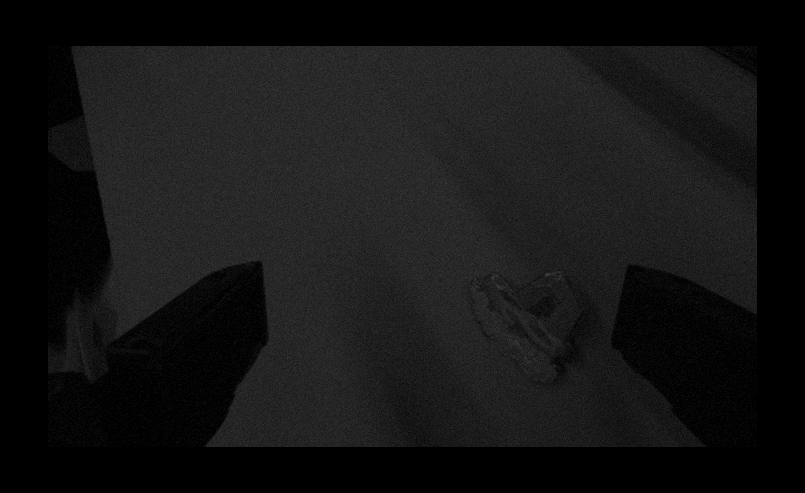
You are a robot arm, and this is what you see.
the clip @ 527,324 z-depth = 11 centimeters.
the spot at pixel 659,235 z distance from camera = 11 centimeters.
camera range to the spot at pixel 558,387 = 11 centimeters.
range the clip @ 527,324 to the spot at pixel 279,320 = 9 centimeters.
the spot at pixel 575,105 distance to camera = 14 centimeters.
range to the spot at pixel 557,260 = 12 centimeters.
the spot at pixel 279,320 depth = 14 centimeters.
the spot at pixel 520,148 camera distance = 14 centimeters.
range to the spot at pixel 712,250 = 11 centimeters.
